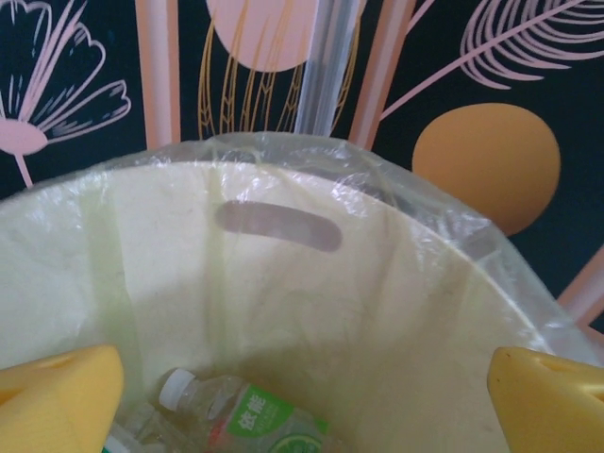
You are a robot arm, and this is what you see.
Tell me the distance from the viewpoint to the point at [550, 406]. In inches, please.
Around 2.9 inches
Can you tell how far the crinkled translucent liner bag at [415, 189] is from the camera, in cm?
Around 22.4 centimeters
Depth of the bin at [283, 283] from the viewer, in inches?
Around 11.1 inches
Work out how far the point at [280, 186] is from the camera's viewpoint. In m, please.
Around 0.241 meters
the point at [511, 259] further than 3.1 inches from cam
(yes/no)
Yes
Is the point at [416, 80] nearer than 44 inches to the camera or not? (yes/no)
Yes
